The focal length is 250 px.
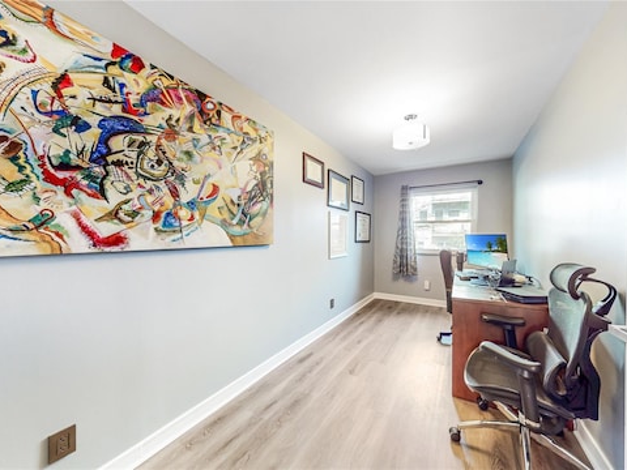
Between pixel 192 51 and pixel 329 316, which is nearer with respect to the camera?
pixel 192 51

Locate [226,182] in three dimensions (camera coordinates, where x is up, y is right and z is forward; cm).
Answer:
(36, -55, 184)

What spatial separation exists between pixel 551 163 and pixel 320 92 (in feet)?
6.42

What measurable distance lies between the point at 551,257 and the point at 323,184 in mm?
2294

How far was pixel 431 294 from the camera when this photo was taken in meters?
3.88

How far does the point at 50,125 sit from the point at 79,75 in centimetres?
26

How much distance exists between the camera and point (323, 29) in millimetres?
1403

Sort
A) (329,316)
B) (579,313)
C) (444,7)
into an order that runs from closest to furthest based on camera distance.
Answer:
(579,313) < (444,7) < (329,316)

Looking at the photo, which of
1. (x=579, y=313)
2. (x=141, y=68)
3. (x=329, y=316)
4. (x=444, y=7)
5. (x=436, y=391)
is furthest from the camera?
(x=329, y=316)

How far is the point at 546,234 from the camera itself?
1.84 m

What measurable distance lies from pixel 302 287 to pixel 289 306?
0.24 m

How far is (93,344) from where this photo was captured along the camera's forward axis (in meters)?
1.33

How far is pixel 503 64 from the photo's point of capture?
1472 mm

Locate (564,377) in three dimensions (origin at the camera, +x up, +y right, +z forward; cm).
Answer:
(-63, 112, 93)

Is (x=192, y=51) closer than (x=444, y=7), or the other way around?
(x=444, y=7)

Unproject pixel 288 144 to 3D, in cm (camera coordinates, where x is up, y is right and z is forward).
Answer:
(87, -19, 245)

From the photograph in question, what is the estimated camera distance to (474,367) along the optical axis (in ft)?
4.26

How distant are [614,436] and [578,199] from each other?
125 cm

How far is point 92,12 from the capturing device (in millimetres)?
1332

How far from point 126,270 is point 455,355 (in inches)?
82.8

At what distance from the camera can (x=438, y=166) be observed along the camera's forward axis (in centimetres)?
375

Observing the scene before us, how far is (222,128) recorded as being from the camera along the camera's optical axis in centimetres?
182
